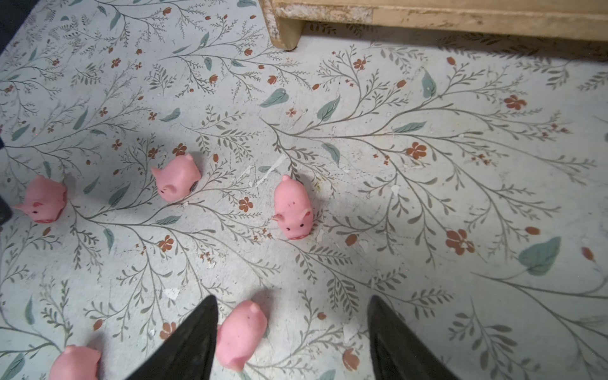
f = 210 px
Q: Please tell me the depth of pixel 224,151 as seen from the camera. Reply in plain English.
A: The camera depth at pixel 224,151 is 0.230 metres.
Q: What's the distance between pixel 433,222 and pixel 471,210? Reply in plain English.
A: From pixel 433,222 to pixel 471,210 it is 0.030 metres.
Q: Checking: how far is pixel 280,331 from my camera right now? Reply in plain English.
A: Along the camera's viewing axis, pixel 280,331 is 0.171 metres out.
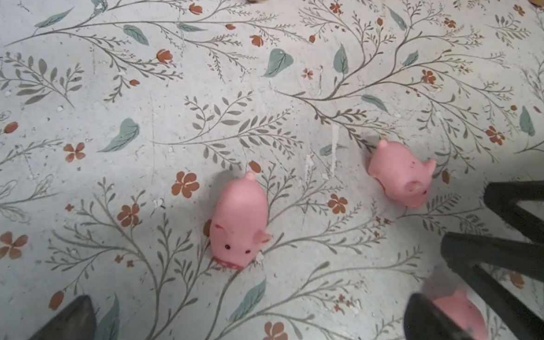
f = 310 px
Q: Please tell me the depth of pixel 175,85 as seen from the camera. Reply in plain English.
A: The camera depth at pixel 175,85 is 0.215 metres.
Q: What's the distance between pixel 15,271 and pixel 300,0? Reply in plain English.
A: From pixel 15,271 to pixel 300,0 it is 0.282 metres.
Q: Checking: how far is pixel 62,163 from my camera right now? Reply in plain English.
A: Along the camera's viewing axis, pixel 62,163 is 0.176 metres out.
